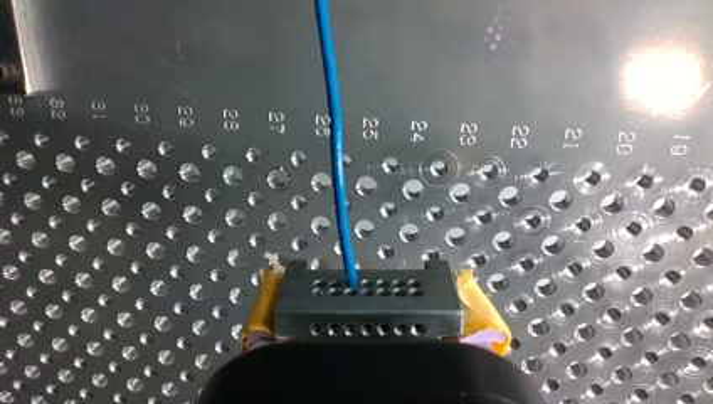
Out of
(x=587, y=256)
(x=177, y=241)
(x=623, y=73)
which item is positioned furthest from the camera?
(x=177, y=241)

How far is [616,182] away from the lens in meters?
0.203

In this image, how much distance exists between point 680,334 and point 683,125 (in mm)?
92

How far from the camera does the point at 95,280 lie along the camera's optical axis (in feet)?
0.831

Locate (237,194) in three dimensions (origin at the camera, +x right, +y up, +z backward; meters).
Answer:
(-0.054, 0.010, -0.227)

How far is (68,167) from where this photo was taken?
0.769 feet

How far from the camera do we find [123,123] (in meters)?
0.224

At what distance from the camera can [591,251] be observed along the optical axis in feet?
0.703

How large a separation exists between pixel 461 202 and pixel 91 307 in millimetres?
192

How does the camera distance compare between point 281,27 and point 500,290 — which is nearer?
point 281,27

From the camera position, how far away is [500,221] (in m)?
0.215

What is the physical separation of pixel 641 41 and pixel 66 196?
0.253 m

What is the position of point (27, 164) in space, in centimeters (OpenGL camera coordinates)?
(-15.4, 2.4, -23.7)

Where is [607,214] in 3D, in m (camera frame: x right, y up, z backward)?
(0.102, 0.001, -0.208)

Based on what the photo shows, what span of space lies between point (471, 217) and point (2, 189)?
0.221m

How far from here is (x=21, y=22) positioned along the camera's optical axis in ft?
0.693

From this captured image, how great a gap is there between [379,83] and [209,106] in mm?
73

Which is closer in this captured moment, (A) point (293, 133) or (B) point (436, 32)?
(B) point (436, 32)

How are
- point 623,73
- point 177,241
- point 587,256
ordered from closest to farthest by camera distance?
point 623,73 → point 587,256 → point 177,241

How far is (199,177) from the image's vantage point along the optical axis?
227 mm

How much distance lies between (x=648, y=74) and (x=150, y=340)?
0.257 meters

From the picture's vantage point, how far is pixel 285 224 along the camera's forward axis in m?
0.230

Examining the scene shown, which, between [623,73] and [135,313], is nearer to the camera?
[623,73]
